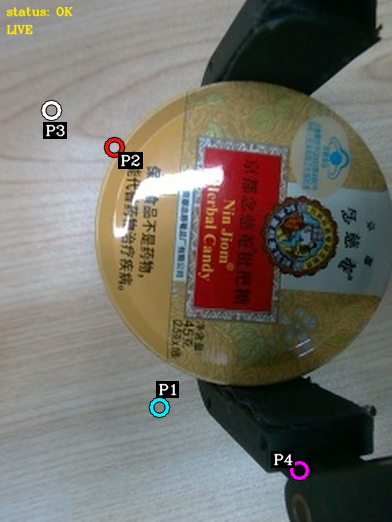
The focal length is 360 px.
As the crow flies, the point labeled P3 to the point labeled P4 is 0.109 m.
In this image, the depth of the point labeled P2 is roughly 0.104 m.
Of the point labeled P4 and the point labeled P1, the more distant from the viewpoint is the point labeled P1.
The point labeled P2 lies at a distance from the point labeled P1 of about 0.076 m.
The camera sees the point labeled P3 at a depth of 0.103 m.
